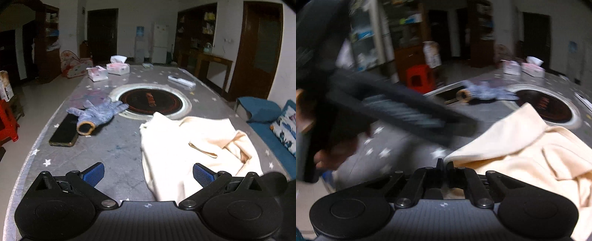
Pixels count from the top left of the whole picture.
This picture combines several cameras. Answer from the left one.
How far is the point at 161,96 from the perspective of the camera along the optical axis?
0.540m

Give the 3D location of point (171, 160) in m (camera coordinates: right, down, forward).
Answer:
(0.043, 0.058, 0.254)

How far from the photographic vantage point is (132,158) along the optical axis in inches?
10.86

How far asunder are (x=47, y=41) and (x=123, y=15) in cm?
257.9

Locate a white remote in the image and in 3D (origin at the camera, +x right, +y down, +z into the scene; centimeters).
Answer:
[181, 81], at (17.0, -25.5, 67.2)

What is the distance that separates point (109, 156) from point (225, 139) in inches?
10.46

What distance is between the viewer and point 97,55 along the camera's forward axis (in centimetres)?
395.6

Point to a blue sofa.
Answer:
[268,118]

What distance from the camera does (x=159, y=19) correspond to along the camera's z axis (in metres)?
3.557

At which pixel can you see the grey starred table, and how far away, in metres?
(115, 148), 0.295 metres

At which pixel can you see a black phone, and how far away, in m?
(65, 132), 0.310 m

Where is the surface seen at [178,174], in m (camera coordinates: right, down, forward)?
(0.052, 0.078, 0.229)

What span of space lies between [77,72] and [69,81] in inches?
14.30

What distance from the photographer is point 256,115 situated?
0.950 metres

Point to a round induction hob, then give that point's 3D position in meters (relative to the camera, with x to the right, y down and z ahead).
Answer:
[150, 101], at (0.008, -0.106, 0.499)

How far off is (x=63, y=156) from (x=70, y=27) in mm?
4258

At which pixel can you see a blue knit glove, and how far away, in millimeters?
(98,115), 365 millimeters

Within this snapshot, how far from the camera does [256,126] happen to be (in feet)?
3.208

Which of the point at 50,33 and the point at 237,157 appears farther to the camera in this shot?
the point at 50,33

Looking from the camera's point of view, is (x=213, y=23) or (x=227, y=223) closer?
(x=227, y=223)

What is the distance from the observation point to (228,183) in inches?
3.14

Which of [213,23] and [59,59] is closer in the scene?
[213,23]

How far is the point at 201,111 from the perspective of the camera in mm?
457
